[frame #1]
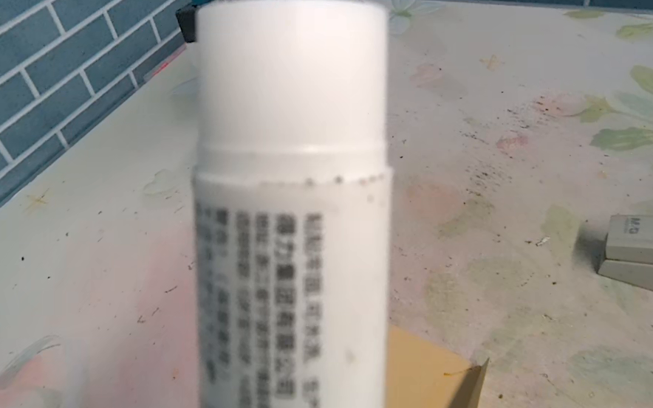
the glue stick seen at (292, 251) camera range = 5.3 centimeters.
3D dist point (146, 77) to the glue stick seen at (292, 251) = 66.4 centimeters.
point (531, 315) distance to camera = 34.1 centimeters.
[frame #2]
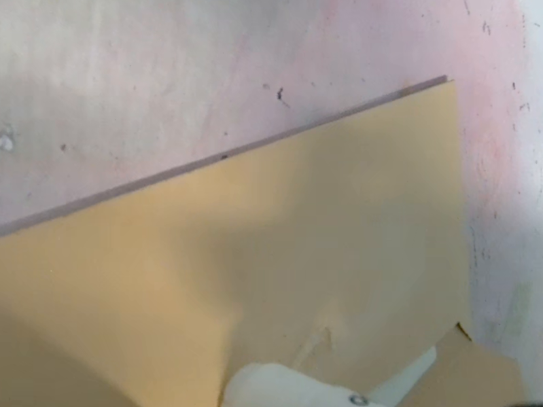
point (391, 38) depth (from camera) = 18.0 centimeters.
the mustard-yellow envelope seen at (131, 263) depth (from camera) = 9.1 centimeters.
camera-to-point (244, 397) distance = 10.9 centimeters.
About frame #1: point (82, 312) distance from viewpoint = 39.3 centimeters.
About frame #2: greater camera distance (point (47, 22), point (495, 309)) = Point (495, 309).
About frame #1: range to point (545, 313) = 34.1 centimeters.
